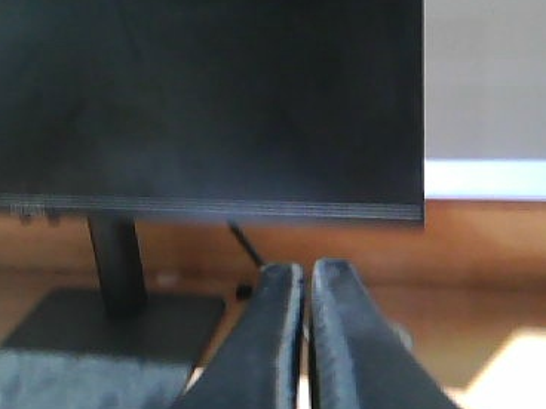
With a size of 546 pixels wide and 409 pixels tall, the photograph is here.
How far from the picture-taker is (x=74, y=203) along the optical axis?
511 millimetres

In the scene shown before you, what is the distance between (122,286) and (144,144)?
21.2cm

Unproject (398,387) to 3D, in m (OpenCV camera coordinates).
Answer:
(0.014, 0.020, 0.083)

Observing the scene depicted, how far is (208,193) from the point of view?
0.48 meters

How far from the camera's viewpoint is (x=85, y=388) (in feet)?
1.93

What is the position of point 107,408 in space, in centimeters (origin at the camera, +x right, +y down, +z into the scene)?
(-12.1, 14.8, 56.4)

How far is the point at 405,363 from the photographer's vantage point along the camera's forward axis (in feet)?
0.29

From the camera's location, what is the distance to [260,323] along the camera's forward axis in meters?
0.10

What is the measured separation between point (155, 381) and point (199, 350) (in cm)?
4.6

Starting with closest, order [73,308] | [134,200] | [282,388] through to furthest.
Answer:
[282,388] → [134,200] → [73,308]

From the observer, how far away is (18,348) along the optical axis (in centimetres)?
64.1

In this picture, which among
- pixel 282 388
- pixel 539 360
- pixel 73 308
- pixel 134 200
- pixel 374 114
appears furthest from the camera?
pixel 73 308

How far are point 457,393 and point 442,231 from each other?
0.498 ft

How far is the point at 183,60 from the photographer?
44.8 cm

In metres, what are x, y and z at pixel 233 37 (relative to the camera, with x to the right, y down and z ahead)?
(-0.024, -0.100, 0.434)

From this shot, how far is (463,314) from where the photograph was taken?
0.64 meters

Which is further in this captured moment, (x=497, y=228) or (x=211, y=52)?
(x=497, y=228)

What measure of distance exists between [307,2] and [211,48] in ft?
0.22

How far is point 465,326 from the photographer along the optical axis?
0.62 m

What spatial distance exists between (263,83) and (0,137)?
190 millimetres

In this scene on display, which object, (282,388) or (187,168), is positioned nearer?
(282,388)

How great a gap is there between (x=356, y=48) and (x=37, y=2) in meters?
0.20

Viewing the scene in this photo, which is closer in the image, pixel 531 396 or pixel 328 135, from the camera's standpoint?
pixel 328 135
